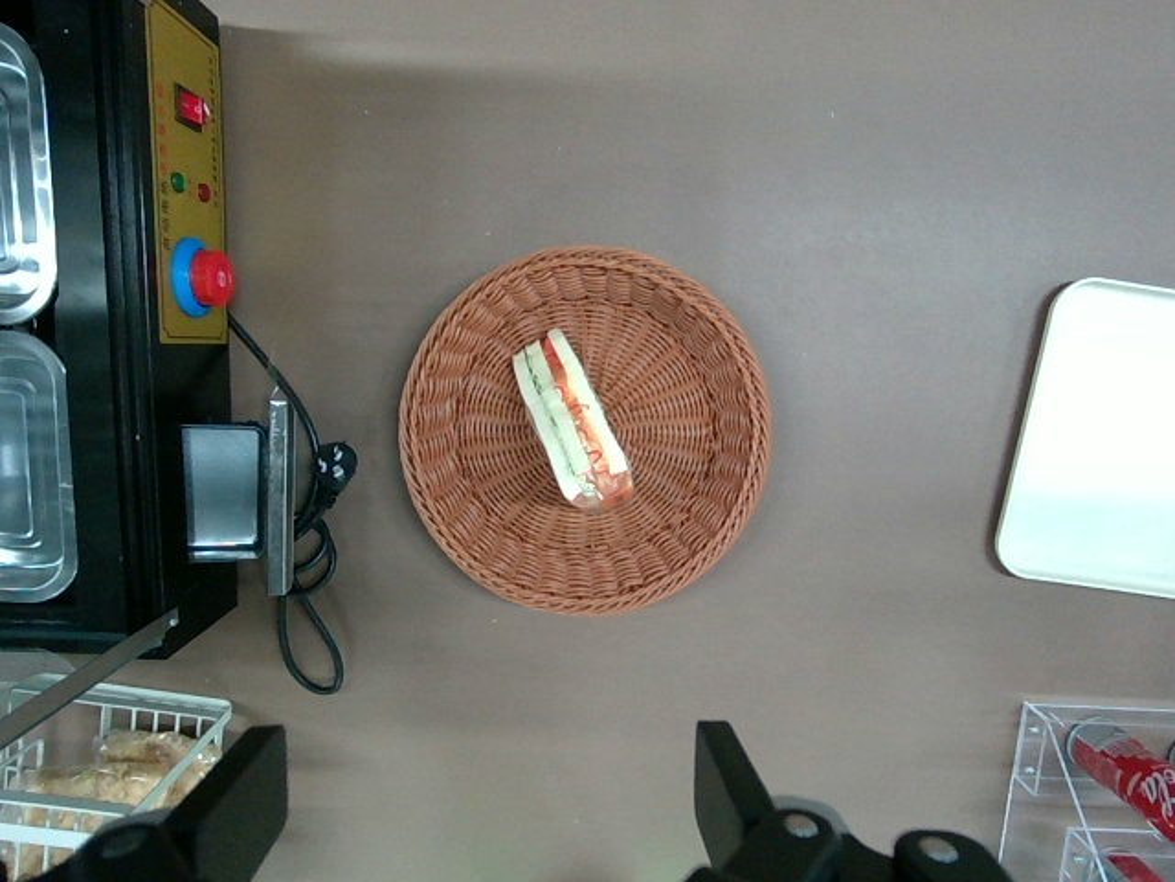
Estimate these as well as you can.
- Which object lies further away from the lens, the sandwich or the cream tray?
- It would be the cream tray.
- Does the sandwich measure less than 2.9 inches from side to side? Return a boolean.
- true
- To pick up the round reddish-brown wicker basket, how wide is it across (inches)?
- Around 11.4 inches, I'd say.
